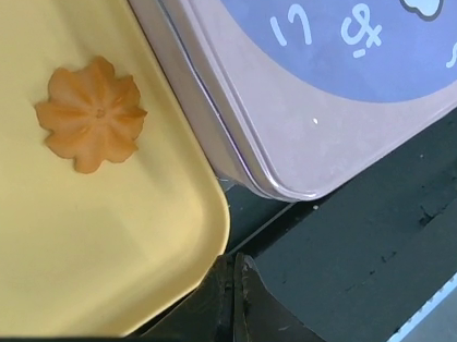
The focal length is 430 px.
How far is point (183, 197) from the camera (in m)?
0.20
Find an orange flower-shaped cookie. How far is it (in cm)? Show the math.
Pixel: (93, 117)
Edge pixels: (46, 129), (139, 100)
Size in pixels = √((139 - 46)² + (129 - 100)²) = 97 px
Actual size ≈ 3.9 cm
Distance from the camera = focal length · actual size / size in pixels = 430 · 3.9 / 97 = 17.3 cm
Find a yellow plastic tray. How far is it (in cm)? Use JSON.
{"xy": [1, 242], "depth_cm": 17.3}
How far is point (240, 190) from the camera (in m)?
0.22
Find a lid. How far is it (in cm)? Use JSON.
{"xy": [328, 52], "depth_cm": 14.7}
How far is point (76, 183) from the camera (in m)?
0.18
